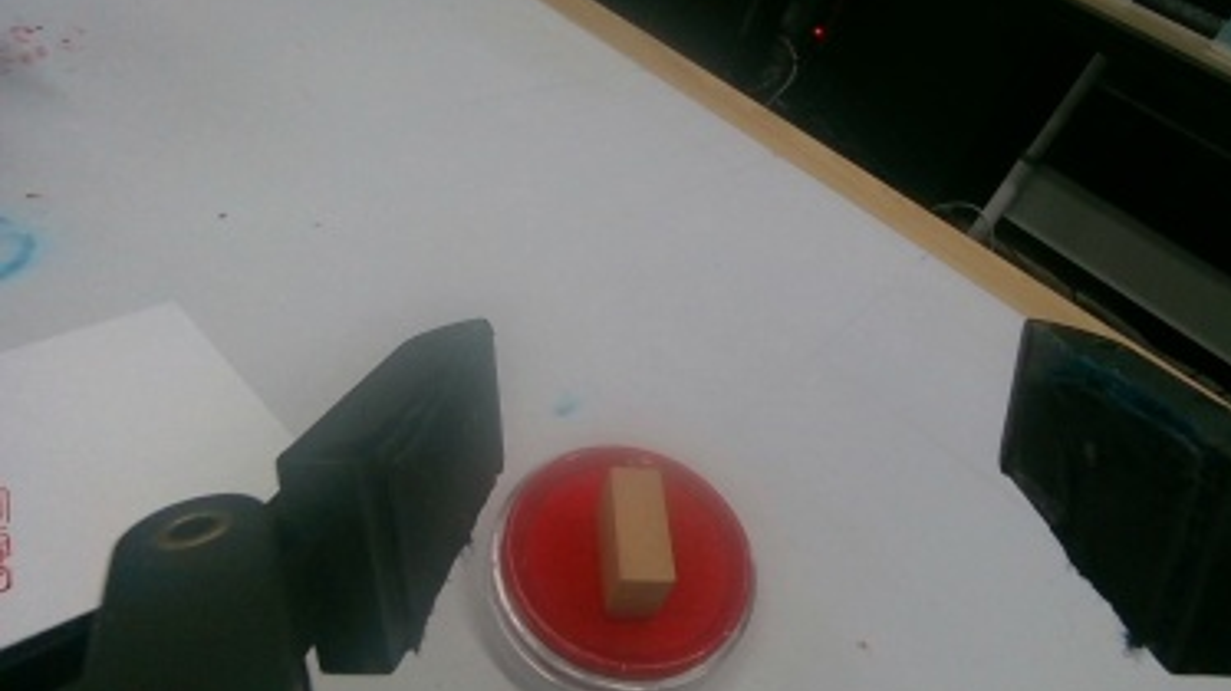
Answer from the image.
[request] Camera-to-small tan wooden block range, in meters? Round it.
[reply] Roughly 0.19 meters from the viewpoint.
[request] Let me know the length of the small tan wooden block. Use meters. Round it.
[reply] 0.04 meters end to end.
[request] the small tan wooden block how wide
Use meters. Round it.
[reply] 0.02 meters
